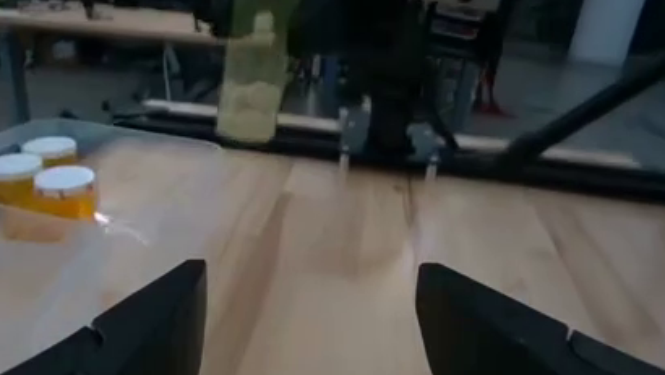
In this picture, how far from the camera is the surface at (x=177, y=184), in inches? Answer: That's 22.5 in.
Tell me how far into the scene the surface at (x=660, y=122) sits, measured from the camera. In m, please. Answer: Its depth is about 4.165 m.
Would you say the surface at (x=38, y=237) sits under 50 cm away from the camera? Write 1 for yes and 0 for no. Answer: 1
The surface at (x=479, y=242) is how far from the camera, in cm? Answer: I'd say 52.6 cm.
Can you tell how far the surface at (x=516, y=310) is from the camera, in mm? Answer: About 85 mm from the camera.
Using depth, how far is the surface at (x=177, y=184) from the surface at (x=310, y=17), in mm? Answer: Close to 433 mm.
